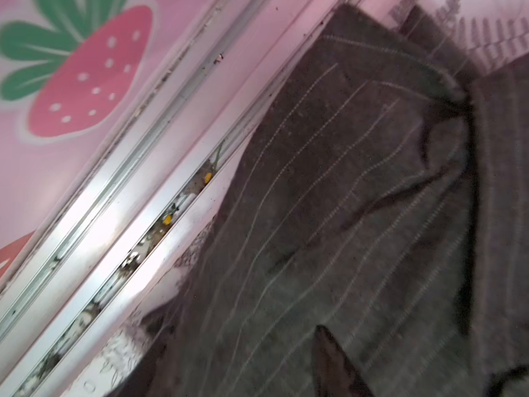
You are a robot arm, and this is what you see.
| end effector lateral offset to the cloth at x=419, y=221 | 6 cm to the right |
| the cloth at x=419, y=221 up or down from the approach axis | up |
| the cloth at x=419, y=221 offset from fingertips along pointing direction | 3 cm |
